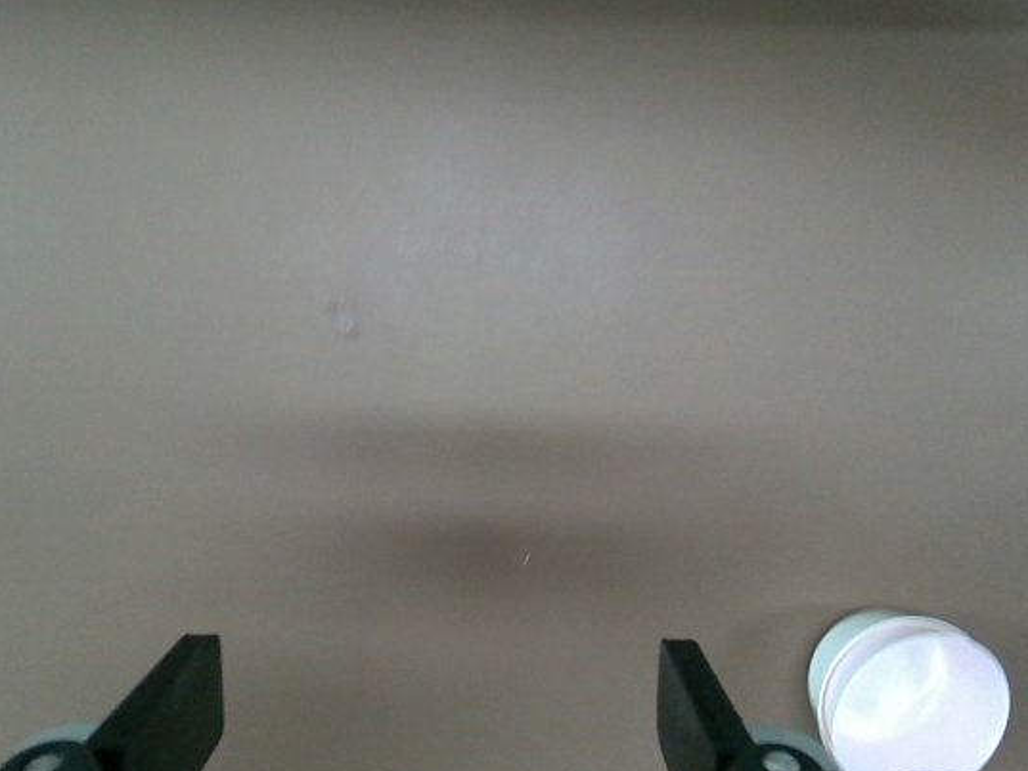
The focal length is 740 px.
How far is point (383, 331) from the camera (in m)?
0.515
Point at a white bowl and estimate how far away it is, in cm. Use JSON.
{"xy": [868, 641], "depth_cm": 49.3}
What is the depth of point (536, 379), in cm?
51.8
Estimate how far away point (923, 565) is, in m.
0.527
